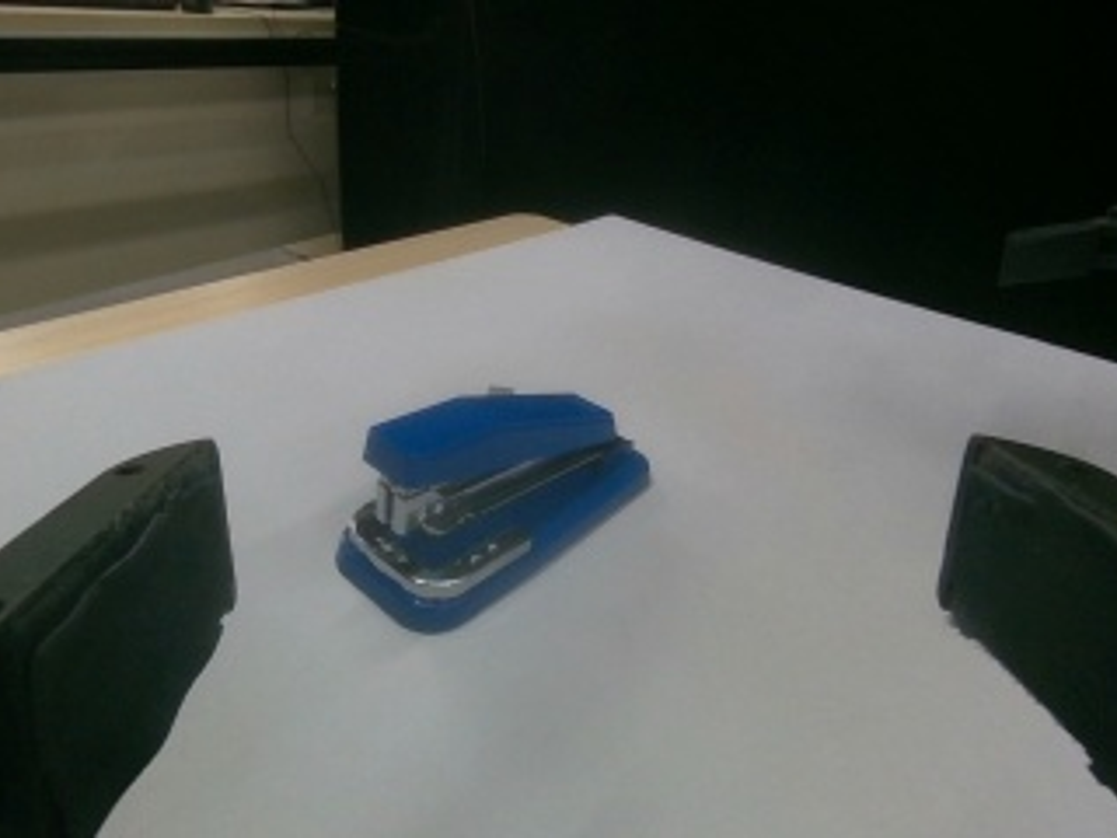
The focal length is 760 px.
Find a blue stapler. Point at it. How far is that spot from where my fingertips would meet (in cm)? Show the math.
Where the fingertips would meet: at (571, 469), depth ≈ 11.4 cm
Blue stapler: at (507, 466), depth ≈ 26.6 cm
Forward = object depth − fingertip depth = 26.6 − 11.4 = 15.2 cm
Right of the fingertips ≈ -0.9 cm
Down from the fingertips ≈ 0.9 cm
Straight-line distance = √(forward² + right² + down²) = √(15.2² + (-0.9)² + 0.9²) = 15.3 cm
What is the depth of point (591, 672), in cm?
23.7
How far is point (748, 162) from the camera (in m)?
0.89
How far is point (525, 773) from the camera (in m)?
0.21
